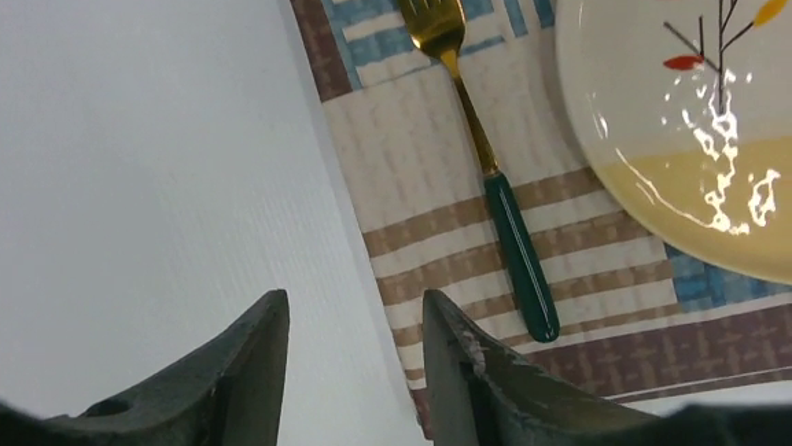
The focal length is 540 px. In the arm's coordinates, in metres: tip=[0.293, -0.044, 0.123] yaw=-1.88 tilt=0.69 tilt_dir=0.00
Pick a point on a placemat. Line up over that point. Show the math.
Placemat: pixel (401, 170)
Going straight down, the gripper lands at: (408, 222)
Gap right in the image ≈ -0.003 m
Gap up in the image ≈ 0.024 m
Image right, in the arm's axes = (cos(yaw), sin(yaw)) = (cos(-1.88), sin(-1.88)) = (-0.304, -0.953)
Image up, in the arm's axes = (-sin(yaw), cos(yaw)) = (0.953, -0.304)
Move = gap right * image right + gap up * image up = -0.003 * (-0.304, -0.953) + 0.024 * (0.953, -0.304) = (0.024, -0.004) m
Goal = tip + move = (0.293, -0.044) + (0.024, -0.004) = (0.317, -0.048) m
Length of the move = sqrt(0.024^2 + (-0.004)^2) = 0.024 m
Already lined up (within 0.02 m)? 0.024 >= 0.02, so no
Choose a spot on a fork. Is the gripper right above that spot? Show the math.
Fork: pixel (439, 32)
Going straight down, the gripper lands at: (408, 222)
Gap right in the image ≈ 0.012 m
Gap up in the image ≈ 0.084 m
Image right, in the arm's axes = (cos(yaw), sin(yaw)) = (cos(-1.88), sin(-1.88)) = (-0.304, -0.953)
Image up, in the arm's axes = (-sin(yaw), cos(yaw)) = (0.953, -0.304)
Move = gap right * image right + gap up * image up = 0.012 * (-0.304, -0.953) + 0.084 * (0.953, -0.304) = (0.076, -0.037) m
Goal = tip + move = (0.293, -0.044) + (0.076, -0.037) = (0.369, -0.081) m
Length of the move = sqrt(0.076^2 + (-0.037)^2) = 0.085 m
Lined up (within 0.02 m)? 0.085 >= 0.02, so no
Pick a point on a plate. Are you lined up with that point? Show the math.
Plate: pixel (682, 67)
Going straight down, the gripper lands at: (408, 222)
Gap right in the image ≈ 0.108 m
Gap up in the image ≈ 0.067 m
Image right, in the arm's axes = (cos(yaw), sin(yaw)) = (cos(-1.88), sin(-1.88)) = (-0.304, -0.953)
Image up, in the arm's axes = (-sin(yaw), cos(yaw)) = (0.953, -0.304)
Move = gap right * image right + gap up * image up = 0.108 * (-0.304, -0.953) + 0.067 * (0.953, -0.304) = (0.031, -0.123) m
Goal = tip + move = (0.293, -0.044) + (0.031, -0.123) = (0.324, -0.167) m
Length of the move = sqrt(0.031^2 + (-0.123)^2) = 0.127 m
Lined up (within 0.02 m)? 0.127 >= 0.02, so no
